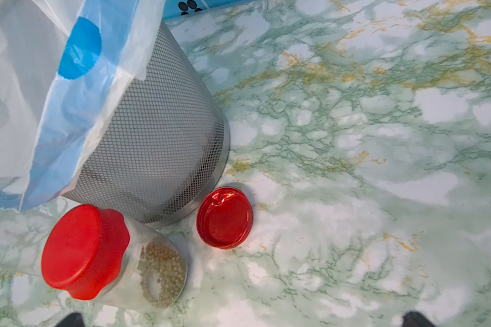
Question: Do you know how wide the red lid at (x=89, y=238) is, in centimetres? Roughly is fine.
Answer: About 7 cm across.

